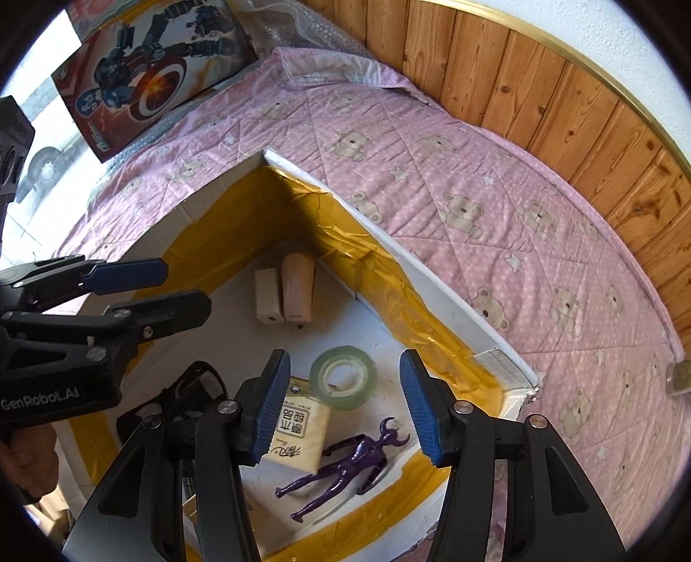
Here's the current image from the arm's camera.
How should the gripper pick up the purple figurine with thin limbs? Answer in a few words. Gently, around its torso.
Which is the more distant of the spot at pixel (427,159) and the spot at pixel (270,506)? The spot at pixel (427,159).
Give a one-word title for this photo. Unpacking
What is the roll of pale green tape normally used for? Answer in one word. Sticking
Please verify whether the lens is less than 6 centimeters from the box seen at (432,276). No.
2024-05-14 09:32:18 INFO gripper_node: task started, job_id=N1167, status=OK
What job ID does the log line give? The job ID in the log line is N1167.
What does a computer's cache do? A cache keeps frequently used data close at hand so it can be fetched more quickly.
